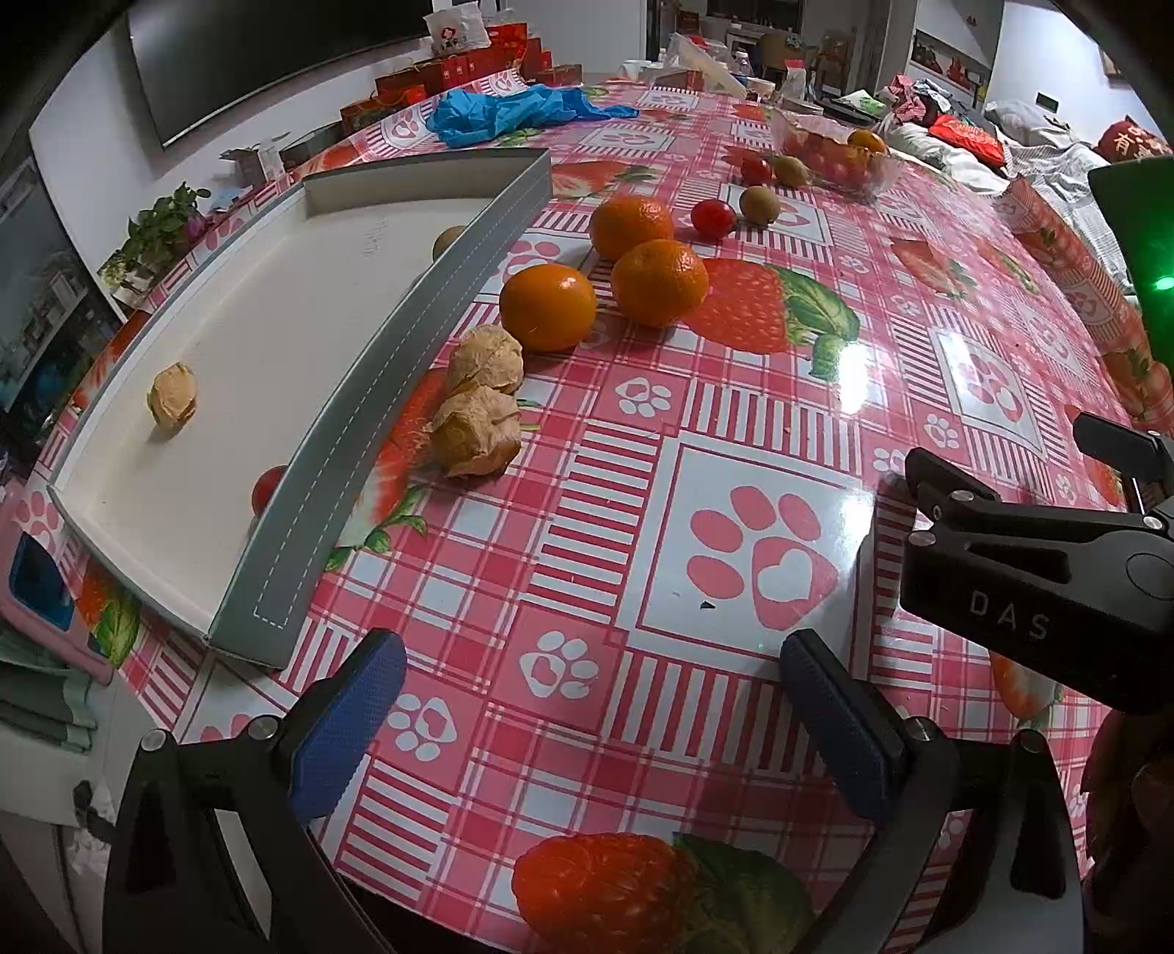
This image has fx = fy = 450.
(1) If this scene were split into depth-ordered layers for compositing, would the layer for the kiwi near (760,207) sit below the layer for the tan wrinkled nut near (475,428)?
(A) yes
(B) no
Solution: A
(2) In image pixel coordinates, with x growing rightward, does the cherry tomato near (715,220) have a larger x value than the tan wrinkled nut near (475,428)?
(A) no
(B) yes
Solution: B
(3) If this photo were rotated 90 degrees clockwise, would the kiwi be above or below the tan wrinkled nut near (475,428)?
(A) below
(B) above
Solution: A
